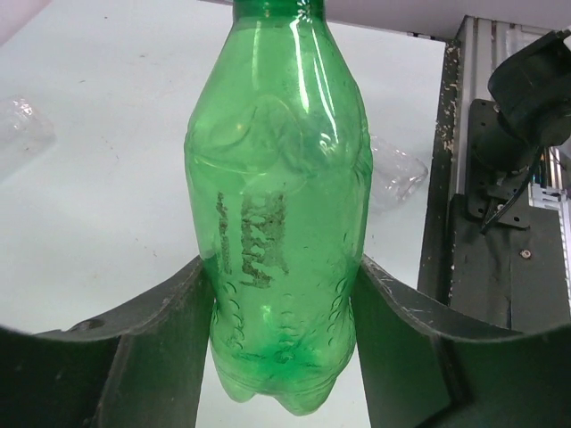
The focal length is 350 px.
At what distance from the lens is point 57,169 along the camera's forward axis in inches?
17.56

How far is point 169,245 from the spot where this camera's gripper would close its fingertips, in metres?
0.278

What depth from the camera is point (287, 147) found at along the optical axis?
9.1cm

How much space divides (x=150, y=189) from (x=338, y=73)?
1.256 feet

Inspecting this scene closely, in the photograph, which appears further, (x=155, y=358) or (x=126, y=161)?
(x=126, y=161)

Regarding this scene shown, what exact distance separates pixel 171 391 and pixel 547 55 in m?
0.404

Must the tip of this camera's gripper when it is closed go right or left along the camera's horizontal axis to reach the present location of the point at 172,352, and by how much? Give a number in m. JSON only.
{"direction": "left", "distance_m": 0.028}

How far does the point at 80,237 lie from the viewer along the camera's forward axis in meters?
0.398

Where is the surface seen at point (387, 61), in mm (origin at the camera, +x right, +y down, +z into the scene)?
(156, -244, 545)

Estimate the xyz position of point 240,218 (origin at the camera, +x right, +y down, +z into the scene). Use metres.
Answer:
(-0.014, 0.001, 0.099)

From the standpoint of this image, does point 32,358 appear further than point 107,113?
No

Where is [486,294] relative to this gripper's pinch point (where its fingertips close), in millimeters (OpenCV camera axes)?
(207, 63, 209)

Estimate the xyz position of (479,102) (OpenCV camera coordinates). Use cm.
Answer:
(26.9, -16.2, 48.7)

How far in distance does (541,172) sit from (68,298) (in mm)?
573

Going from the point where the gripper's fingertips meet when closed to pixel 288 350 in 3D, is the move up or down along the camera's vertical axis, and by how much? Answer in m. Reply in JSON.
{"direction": "down", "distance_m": 0.031}

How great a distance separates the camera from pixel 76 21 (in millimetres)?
600

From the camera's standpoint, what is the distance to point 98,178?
438mm

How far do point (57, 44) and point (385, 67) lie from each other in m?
0.537

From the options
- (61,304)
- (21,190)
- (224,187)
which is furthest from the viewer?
(21,190)

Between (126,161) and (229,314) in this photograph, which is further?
(126,161)

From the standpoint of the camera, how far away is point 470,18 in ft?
1.949

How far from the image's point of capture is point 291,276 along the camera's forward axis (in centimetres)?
10.9

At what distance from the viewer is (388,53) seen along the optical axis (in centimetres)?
55.5

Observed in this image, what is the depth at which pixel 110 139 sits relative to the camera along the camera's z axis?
1.542 ft

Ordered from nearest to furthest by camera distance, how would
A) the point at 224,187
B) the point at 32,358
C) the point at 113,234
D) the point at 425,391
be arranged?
the point at 32,358 → the point at 425,391 → the point at 224,187 → the point at 113,234

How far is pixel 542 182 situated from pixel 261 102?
0.467 meters

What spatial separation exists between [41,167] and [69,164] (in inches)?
1.40
